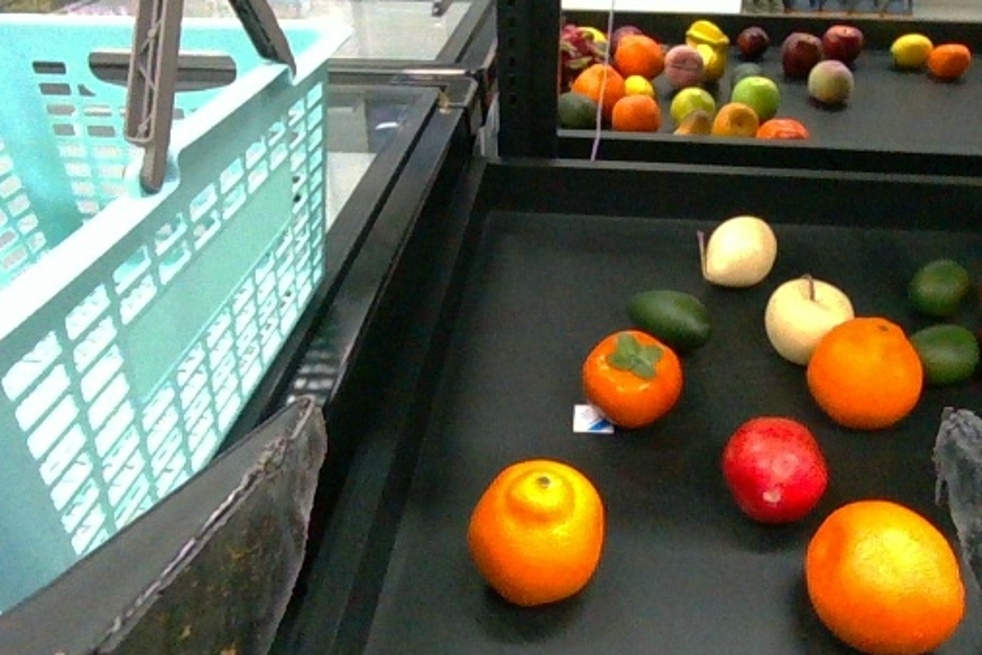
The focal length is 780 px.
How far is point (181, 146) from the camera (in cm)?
32.1
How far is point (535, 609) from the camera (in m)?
0.517
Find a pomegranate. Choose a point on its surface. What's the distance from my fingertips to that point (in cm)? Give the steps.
Where the fingertips would meet: pixel (628, 432), depth ≈ 10.2 cm
Pomegranate: pixel (777, 467), depth ≈ 55.6 cm
Forward = object depth - fingertip depth = 55.6 - 10.2 = 45.4 cm
Right of the fingertips ≈ 14.7 cm
Down from the fingertips ≈ 12.1 cm
Straight-line distance = sqrt(forward^2 + right^2 + down^2) = sqrt(45.4^2 + 14.7^2 + 12.1^2) = 49.2 cm
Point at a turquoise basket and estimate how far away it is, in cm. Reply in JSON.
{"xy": [119, 241], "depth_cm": 27.9}
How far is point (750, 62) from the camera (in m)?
1.562
